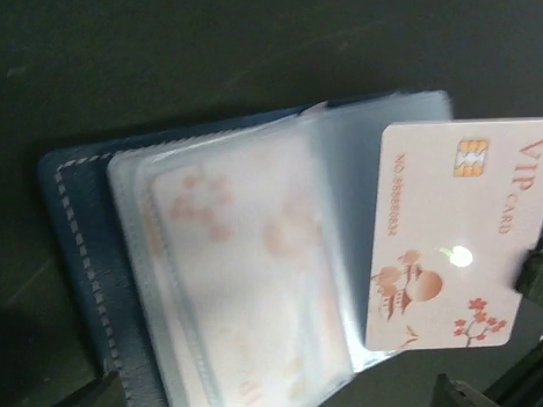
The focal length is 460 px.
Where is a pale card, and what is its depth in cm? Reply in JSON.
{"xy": [464, 187], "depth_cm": 13.8}
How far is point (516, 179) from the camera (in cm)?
13.7
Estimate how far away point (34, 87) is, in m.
0.101
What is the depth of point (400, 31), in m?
0.197
